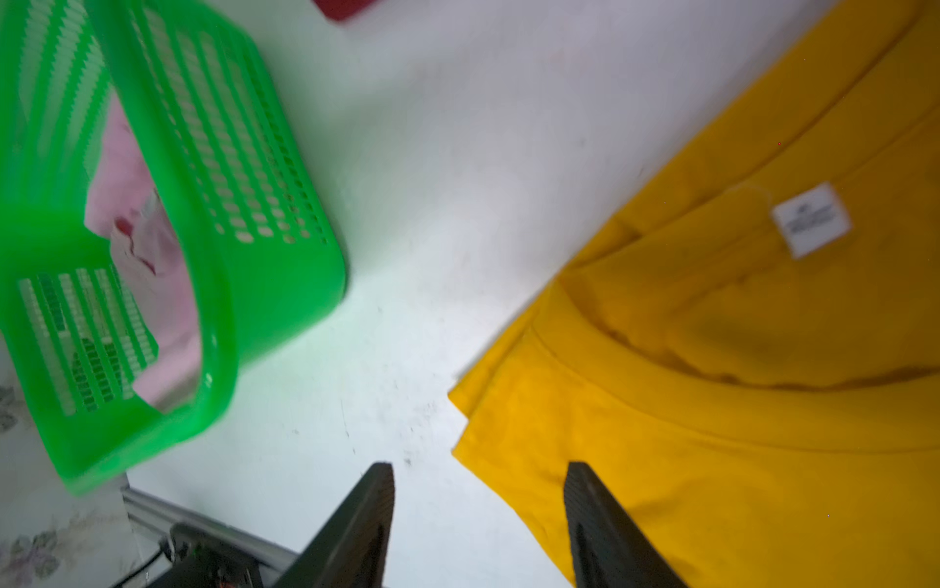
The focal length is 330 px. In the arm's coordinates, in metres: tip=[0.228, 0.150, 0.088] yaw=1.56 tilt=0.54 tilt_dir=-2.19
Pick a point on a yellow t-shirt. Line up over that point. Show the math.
Yellow t-shirt: at (713, 366)
Going straight down, the gripper lands at: (537, 385)
Offset right in the picture ≈ 0.066 m
Offset up in the picture ≈ 0.022 m
Picture right, in the arm's axes = (cos(yaw), sin(yaw)) = (cos(1.56), sin(1.56)) = (0.011, 1.000)
Picture up, in the arm's axes = (-sin(yaw), cos(yaw)) = (-1.000, 0.011)
Move = offset right × picture right + offset up × picture up = 0.066 × (0.011, 1.000) + 0.022 × (-1.000, 0.011) = (-0.021, 0.066) m
Goal = tip + move = (0.228, 0.150) + (-0.021, 0.066) = (0.207, 0.216) m
Length of the move = √((-0.021)² + 0.066²) = 0.069 m
Lined up before moving (within 0.02 m)? 0.069 ≥ 0.02, so no
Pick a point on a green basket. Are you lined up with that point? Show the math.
Green basket: at (177, 60)
Going straight down, the gripper lands at: (537, 385)
Offset right in the picture ≈ -0.170 m
Offset up in the picture ≈ 0.142 m
Picture right, in the arm's axes = (cos(yaw), sin(yaw)) = (cos(1.56), sin(1.56)) = (0.011, 1.000)
Picture up, in the arm's axes = (-sin(yaw), cos(yaw)) = (-1.000, 0.011)
Move = offset right × picture right + offset up × picture up = -0.170 × (0.011, 1.000) + 0.142 × (-1.000, 0.011) = (-0.144, -0.168) m
Goal = tip + move = (0.228, 0.150) + (-0.144, -0.168) = (0.084, -0.018) m
Length of the move = √((-0.144)² + (-0.168)²) = 0.221 m
Lined up (within 0.02 m)? 0.221 ≥ 0.02, so no
